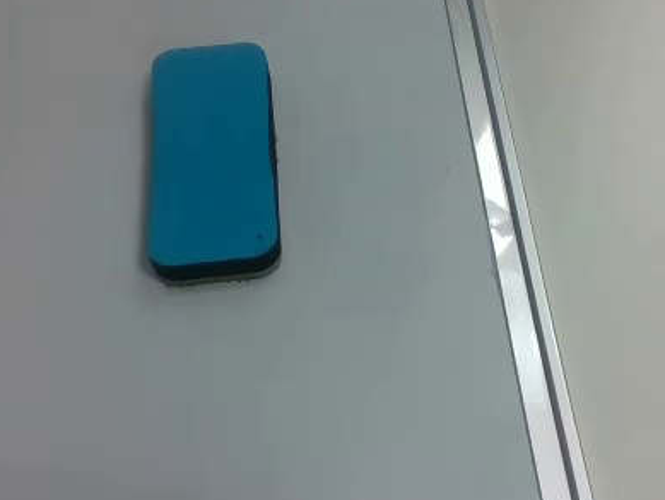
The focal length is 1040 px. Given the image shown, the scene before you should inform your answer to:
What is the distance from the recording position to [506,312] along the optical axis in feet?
1.31

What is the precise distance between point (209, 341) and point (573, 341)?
138 mm

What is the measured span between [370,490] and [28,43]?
0.904 feet

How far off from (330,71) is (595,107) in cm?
12.2

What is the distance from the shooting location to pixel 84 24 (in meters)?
0.51

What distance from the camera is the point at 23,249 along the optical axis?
429 millimetres

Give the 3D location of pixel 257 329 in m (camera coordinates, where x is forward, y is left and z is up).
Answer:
(0.402, 0.029, -0.030)

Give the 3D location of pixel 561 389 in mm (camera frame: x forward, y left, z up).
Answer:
(380, -84, -51)

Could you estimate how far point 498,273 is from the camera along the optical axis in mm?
411

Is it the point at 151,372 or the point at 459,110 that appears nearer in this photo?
the point at 151,372

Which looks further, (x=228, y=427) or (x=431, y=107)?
(x=431, y=107)

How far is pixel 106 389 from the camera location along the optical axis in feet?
1.28

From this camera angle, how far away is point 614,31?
486 mm

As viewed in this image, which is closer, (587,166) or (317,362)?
(317,362)

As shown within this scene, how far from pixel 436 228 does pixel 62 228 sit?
0.15 m

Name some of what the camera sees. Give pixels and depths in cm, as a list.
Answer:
- eraser (211, 160): 42.8 cm

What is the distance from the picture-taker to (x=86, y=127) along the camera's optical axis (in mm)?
467

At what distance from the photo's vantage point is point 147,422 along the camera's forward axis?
0.38 m
